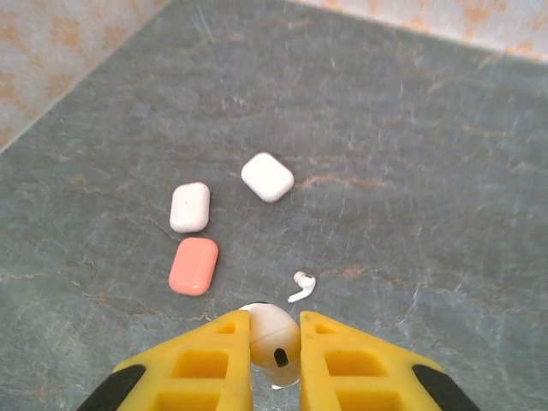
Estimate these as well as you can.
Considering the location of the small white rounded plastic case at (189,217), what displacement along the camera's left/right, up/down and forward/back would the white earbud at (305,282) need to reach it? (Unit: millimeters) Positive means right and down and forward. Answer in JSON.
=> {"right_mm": -123, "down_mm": -58, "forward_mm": 51}
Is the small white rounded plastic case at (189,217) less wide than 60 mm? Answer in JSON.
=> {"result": true}
